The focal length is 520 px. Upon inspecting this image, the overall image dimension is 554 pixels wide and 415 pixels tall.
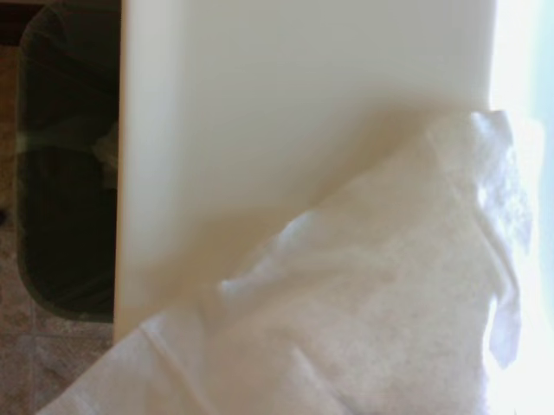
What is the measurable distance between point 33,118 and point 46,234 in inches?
5.61

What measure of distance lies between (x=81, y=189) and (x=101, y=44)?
197mm

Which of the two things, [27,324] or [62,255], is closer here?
[62,255]

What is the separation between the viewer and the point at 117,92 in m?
0.78

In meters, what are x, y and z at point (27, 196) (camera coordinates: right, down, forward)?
(-0.302, -0.016, 0.614)

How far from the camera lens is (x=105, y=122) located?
29.54 inches

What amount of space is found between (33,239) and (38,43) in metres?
0.23

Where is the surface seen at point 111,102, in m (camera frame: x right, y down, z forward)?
(-0.254, -0.159, 0.765)

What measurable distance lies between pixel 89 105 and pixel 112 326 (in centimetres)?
47.6

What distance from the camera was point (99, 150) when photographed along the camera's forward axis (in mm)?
726

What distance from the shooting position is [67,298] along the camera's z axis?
63.3cm

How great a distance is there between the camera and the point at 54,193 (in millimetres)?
661

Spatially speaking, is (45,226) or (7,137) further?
(7,137)

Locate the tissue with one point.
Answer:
(363, 319)

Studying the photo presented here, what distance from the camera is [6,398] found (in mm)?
1026

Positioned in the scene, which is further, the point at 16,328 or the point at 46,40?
the point at 16,328

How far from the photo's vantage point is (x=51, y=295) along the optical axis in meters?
0.63

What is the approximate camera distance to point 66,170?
2.226ft
